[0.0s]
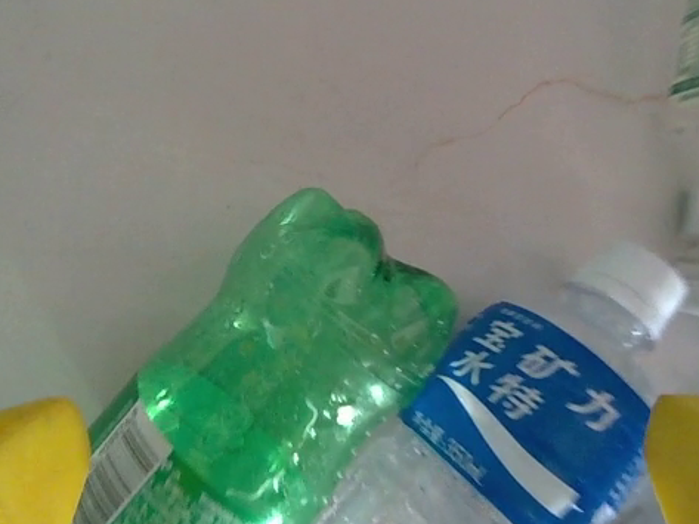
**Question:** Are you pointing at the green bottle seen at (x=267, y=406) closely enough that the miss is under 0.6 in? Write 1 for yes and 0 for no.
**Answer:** 0

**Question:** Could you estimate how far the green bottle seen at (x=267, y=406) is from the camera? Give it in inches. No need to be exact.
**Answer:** 5 in

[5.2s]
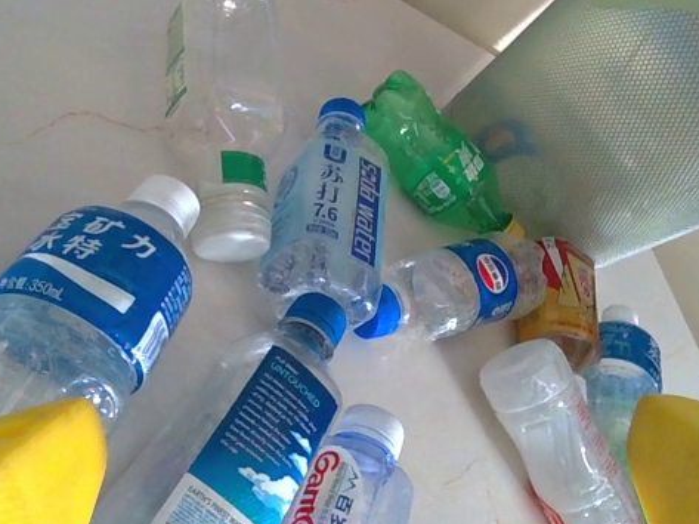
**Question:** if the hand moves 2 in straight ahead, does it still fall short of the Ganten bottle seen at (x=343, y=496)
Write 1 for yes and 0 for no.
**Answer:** 1

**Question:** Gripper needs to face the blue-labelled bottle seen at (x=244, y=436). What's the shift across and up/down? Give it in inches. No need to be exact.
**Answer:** left 2 in, then down 4 in

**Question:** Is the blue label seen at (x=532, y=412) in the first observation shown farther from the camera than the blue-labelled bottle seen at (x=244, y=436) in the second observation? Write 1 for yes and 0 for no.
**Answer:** 0

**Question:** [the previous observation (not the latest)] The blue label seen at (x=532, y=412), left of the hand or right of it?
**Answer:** right

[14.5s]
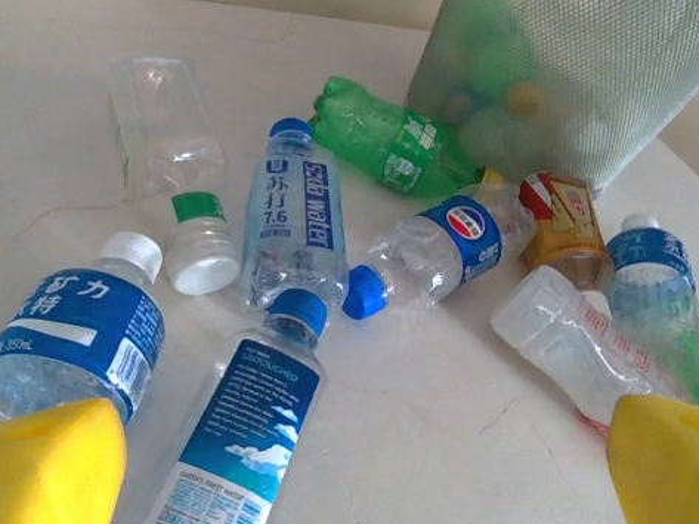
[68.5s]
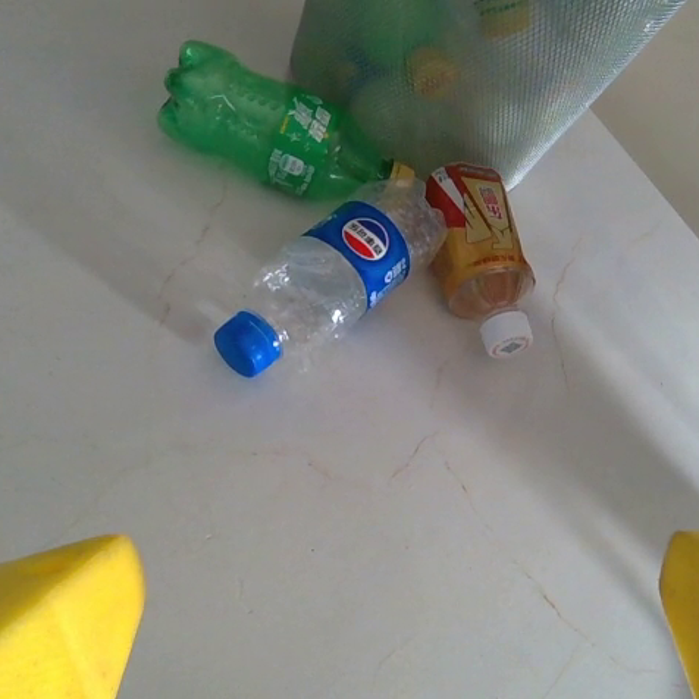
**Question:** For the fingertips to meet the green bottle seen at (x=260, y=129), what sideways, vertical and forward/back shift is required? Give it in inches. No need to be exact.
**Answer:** left 3 in, then up 2 in, then forward 12 in

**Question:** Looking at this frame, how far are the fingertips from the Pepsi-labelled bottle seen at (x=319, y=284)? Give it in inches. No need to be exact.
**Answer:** 9 in

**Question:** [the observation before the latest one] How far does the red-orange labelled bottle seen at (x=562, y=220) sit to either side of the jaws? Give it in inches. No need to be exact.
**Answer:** right 6 in

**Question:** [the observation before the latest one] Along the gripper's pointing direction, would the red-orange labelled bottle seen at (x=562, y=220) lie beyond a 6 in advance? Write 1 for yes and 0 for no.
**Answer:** 1

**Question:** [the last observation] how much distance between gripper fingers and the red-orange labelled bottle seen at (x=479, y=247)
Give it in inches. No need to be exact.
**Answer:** 11 in

